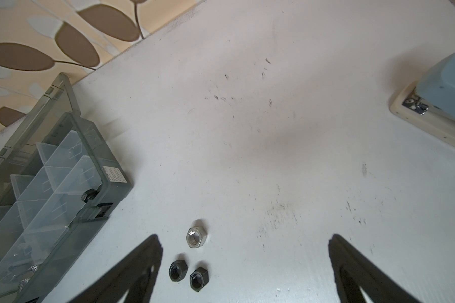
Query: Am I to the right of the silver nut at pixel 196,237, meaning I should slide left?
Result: Yes
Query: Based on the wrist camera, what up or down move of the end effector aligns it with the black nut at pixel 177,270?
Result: Down: 155 millimeters
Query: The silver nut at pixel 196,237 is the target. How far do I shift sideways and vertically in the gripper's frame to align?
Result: Left: 67 millimeters / down: 122 millimeters
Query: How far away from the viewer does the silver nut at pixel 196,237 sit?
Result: 238 millimeters
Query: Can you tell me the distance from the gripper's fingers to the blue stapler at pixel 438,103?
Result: 203 millimeters
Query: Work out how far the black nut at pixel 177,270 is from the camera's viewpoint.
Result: 232 millimeters
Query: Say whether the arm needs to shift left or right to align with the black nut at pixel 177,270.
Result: Left
